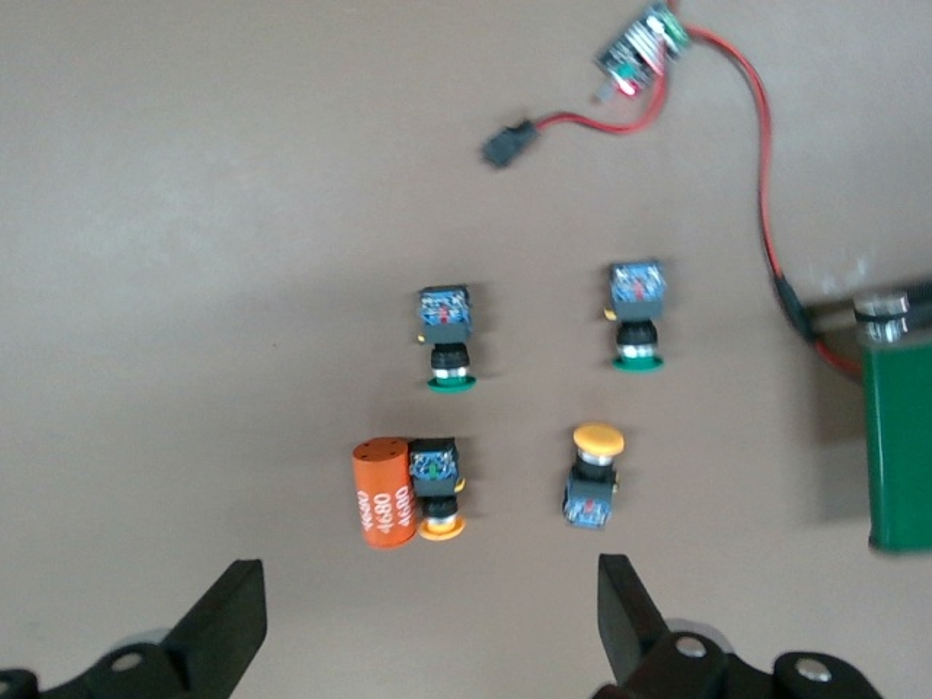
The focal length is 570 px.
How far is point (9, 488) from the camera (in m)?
0.524
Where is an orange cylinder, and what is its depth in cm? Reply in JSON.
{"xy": [380, 459], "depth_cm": 44.0}
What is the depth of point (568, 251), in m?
0.413
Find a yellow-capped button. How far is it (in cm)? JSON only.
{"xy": [597, 437], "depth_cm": 42.9}
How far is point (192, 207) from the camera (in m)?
0.429
